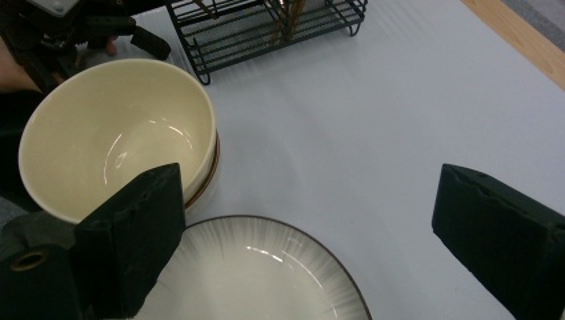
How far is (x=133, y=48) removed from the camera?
34.8 centimetres

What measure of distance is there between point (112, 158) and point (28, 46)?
0.394 ft

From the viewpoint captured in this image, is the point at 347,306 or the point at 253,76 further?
the point at 253,76

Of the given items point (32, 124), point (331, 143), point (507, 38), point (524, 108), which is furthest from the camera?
point (507, 38)

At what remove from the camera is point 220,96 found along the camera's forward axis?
0.32 metres

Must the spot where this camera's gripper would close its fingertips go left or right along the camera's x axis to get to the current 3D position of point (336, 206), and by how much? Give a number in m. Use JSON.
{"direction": "right", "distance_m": 0.041}

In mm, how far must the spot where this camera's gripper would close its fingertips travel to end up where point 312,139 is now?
185

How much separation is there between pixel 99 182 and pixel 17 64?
0.14 metres

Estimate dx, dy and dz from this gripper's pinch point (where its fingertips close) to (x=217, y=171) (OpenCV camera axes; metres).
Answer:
(-0.057, 0.002, 0.106)

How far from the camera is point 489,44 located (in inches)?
13.96

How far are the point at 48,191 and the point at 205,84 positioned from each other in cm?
19.0

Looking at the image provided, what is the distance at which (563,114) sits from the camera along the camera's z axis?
0.31 meters

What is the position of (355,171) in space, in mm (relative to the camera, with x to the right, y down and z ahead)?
(71, 11, 278)

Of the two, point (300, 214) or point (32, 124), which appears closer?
point (32, 124)

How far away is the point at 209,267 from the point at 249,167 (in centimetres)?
9.8

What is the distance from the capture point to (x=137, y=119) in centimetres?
24.0

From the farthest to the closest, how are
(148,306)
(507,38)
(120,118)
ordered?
(507,38)
(120,118)
(148,306)

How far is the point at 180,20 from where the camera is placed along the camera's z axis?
1.205 feet

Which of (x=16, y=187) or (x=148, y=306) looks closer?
(x=148, y=306)

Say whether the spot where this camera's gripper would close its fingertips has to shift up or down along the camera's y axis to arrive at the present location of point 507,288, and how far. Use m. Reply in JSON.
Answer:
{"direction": "down", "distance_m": 0.024}

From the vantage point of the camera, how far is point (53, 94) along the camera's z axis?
0.19 metres

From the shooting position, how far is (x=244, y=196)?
267 millimetres

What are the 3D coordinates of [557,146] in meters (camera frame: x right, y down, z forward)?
(0.280, -0.014, 0.291)

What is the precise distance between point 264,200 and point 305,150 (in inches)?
2.59

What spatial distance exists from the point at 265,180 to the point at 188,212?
8.8 cm

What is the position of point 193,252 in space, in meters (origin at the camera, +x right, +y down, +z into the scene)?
(-0.067, 0.071, 0.220)

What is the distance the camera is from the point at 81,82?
0.20m
